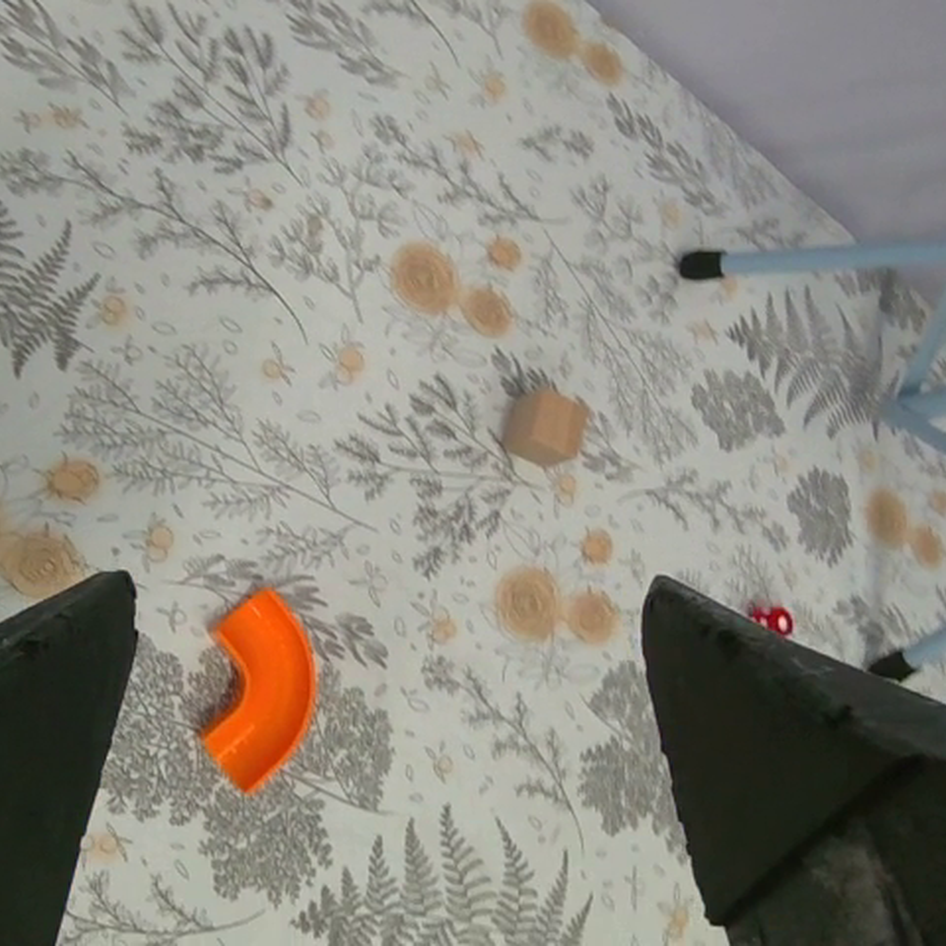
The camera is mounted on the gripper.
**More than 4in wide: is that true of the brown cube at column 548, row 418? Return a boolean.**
False

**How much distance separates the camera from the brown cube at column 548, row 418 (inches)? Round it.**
Maybe 17in.

